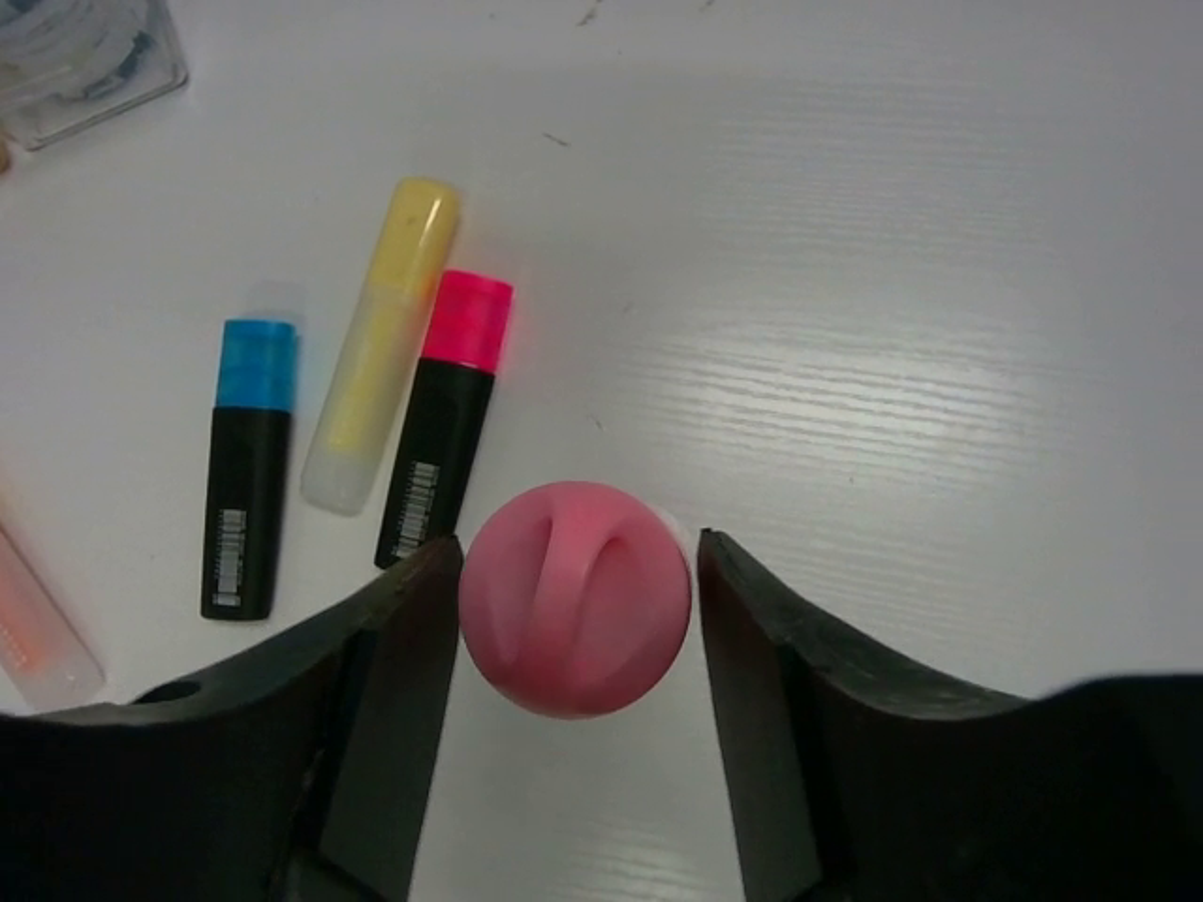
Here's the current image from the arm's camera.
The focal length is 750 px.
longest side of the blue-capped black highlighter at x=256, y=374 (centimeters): 10.3
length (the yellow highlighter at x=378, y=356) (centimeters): 12.0
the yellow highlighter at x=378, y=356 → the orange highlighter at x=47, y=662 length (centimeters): 15.5
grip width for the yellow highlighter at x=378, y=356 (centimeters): 2.4
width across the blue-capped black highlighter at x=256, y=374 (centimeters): 2.6
